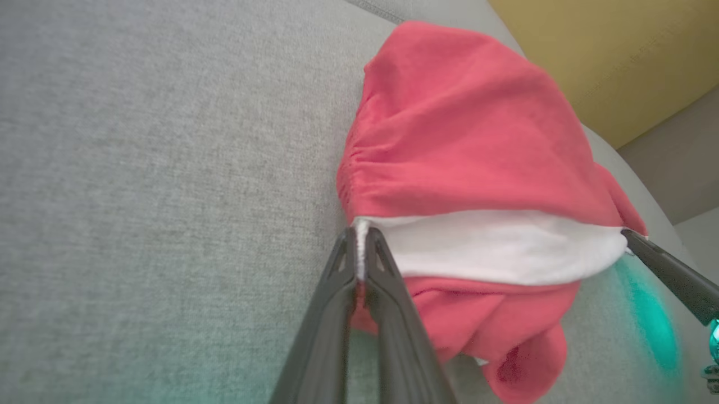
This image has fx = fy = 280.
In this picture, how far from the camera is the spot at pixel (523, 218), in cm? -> About 12.7 centimetres from the camera.
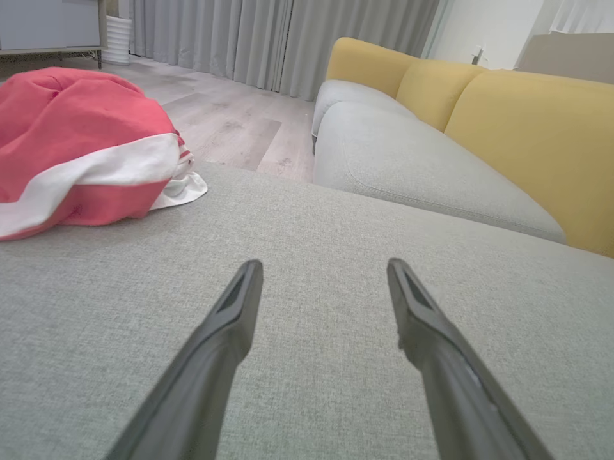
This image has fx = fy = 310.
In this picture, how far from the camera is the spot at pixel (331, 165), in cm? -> About 80.9 centimetres from the camera.
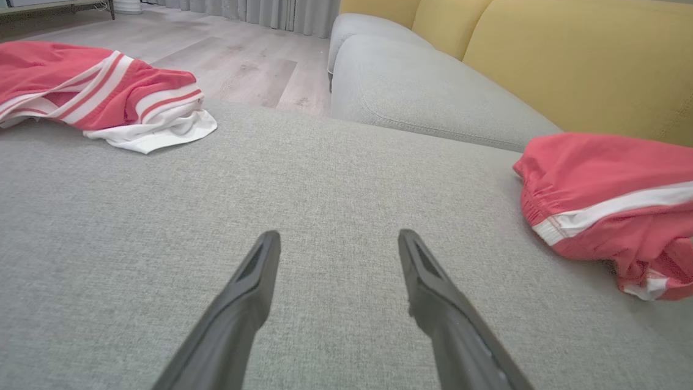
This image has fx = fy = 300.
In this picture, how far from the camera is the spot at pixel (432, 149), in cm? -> About 37.8 centimetres from the camera.
